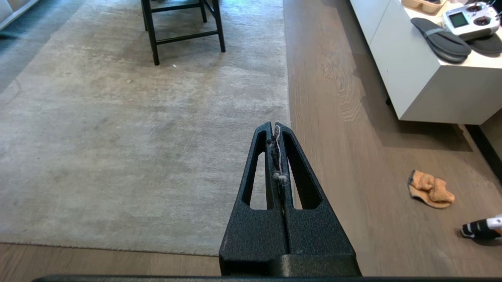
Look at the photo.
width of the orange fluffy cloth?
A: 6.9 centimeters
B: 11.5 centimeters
B
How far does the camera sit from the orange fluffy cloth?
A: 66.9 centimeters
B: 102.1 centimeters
B
